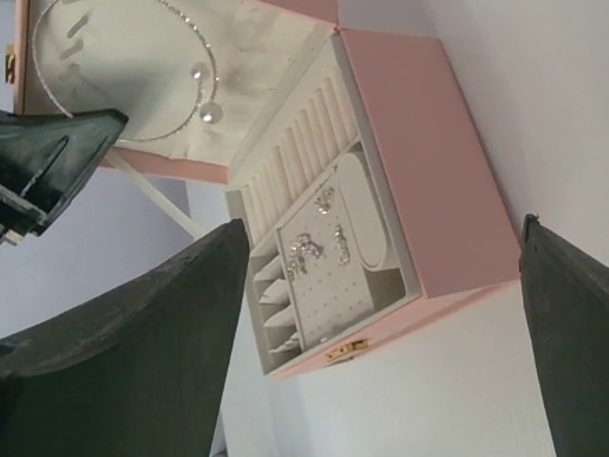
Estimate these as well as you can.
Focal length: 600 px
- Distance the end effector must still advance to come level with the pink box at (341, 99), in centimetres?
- 19.0 cm
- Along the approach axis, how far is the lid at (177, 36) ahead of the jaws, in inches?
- 8.8 in
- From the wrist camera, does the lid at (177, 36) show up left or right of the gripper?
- left
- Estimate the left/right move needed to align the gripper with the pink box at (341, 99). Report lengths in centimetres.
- 2.8 cm to the left
